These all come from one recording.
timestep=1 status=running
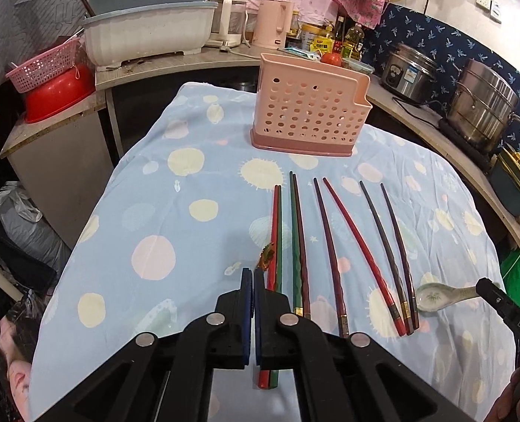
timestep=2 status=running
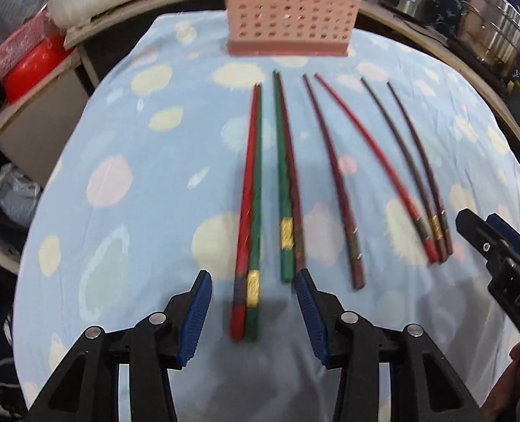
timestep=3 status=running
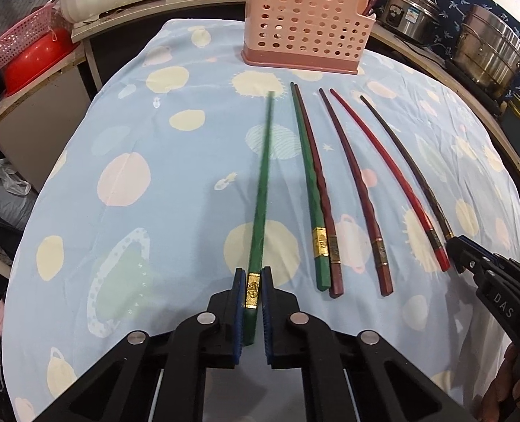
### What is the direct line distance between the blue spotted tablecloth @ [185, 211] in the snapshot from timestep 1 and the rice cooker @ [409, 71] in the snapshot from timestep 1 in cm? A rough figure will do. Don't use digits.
One hundred five centimetres.

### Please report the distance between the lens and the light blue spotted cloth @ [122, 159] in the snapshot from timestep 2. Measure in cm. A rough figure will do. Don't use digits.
Seventeen centimetres.

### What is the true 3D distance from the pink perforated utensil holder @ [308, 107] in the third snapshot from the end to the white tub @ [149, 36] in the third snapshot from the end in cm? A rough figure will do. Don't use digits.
Fifty-one centimetres.

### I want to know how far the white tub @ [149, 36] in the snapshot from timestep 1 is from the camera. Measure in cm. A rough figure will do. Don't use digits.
Forty-four centimetres.

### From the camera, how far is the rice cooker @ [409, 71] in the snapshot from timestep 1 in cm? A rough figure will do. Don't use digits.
Seventy centimetres.

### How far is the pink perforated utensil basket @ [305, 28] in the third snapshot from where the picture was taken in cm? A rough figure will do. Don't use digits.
Twenty-three centimetres.

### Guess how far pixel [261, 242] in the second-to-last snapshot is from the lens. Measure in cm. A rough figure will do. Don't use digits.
Fifteen centimetres.

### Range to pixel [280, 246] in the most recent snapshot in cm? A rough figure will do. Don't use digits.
Fourteen centimetres.

